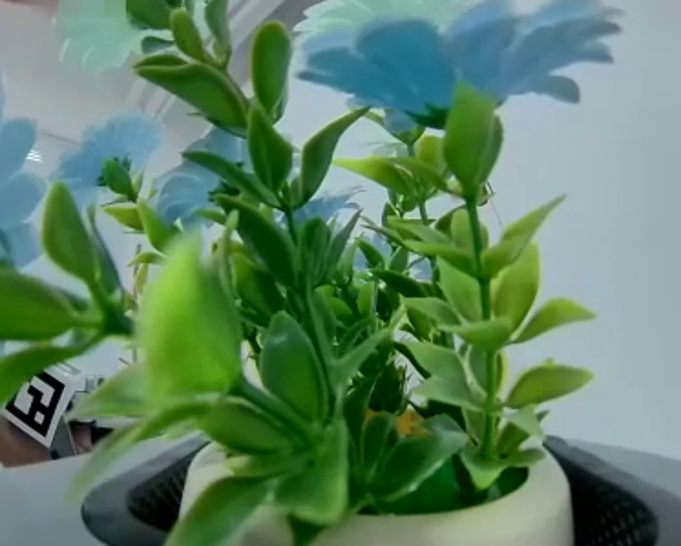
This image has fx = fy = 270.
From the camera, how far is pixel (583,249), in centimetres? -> 31.8 centimetres
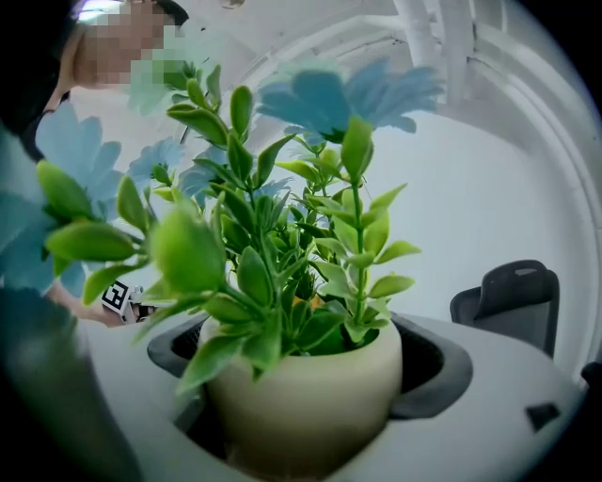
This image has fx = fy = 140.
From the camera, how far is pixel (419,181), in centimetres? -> 51.5 centimetres
